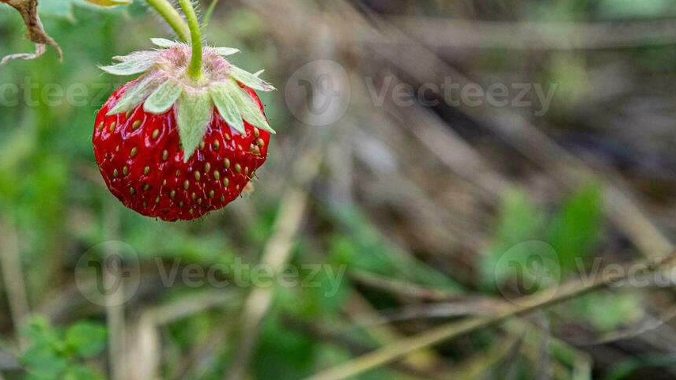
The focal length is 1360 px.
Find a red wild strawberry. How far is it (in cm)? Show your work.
Position in the image: (179, 133)
Edges: (119, 200), (243, 69)
Size in the image = sqrt((243 - 119)**2 + (200 - 69)**2) = 180 px
Real size ~ 1.5 cm
Distance from the camera = focal length * real size / size in the image = 1360 * 1.5 / 180 = 11.3 cm
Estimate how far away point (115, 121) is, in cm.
12.0
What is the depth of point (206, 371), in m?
0.168
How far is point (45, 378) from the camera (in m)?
0.139
